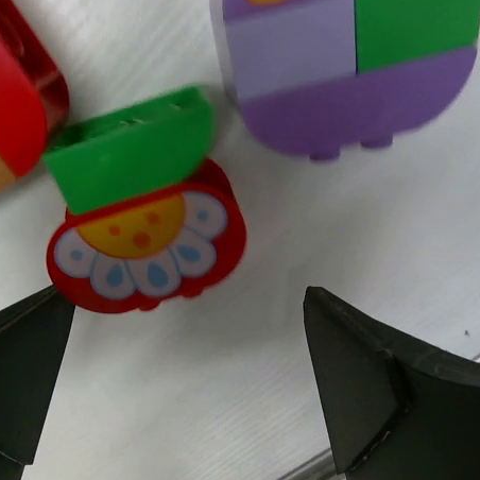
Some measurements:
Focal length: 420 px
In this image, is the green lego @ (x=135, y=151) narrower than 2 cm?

no

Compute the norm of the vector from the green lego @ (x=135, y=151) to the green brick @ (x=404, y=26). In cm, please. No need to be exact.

8

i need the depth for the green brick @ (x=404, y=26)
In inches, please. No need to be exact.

4

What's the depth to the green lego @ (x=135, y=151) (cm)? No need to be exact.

11

